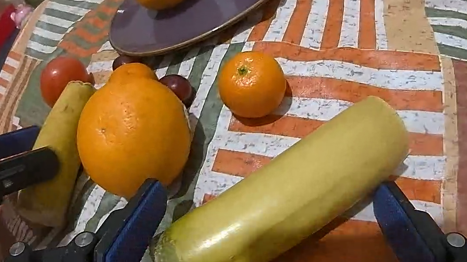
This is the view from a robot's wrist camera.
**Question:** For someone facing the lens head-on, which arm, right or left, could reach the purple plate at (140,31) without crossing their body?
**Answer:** Right.

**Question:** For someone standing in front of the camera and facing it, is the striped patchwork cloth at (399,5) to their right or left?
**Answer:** Left.

